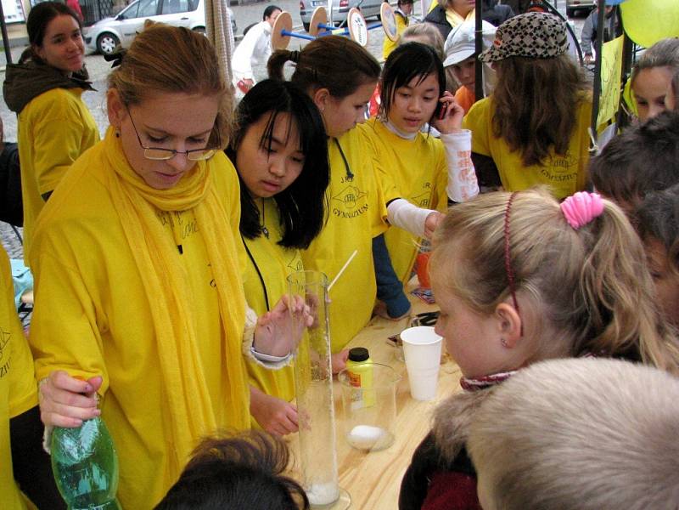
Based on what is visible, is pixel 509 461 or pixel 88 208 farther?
pixel 88 208

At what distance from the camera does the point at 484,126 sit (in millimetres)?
2693

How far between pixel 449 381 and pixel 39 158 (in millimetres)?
2320

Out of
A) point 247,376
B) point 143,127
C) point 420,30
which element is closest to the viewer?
point 143,127

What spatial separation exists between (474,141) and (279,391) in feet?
4.62

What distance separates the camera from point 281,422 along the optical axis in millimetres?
1543

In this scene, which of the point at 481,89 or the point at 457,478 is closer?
the point at 457,478

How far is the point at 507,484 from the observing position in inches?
22.4

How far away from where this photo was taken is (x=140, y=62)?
1.35 m

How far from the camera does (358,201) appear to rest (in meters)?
2.31

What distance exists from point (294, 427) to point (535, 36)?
1747 mm

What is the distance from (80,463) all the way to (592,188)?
201 cm

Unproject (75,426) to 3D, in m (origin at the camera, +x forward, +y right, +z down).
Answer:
(1.12, -0.44, 0.29)

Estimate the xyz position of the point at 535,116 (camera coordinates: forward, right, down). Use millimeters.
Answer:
(2486, 734, -515)

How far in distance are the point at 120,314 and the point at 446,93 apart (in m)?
1.55

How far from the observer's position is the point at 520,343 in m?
1.01

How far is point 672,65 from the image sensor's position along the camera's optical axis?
244 cm

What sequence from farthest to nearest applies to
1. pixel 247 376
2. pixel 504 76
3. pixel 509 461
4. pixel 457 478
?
pixel 504 76 > pixel 247 376 > pixel 457 478 > pixel 509 461

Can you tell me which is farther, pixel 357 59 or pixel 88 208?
pixel 357 59

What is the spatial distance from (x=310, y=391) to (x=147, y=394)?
0.42m

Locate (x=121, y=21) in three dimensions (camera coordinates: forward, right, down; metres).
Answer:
(11.83, -3.87, -4.14)

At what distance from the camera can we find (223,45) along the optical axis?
7.57 feet

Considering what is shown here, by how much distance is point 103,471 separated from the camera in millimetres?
1202
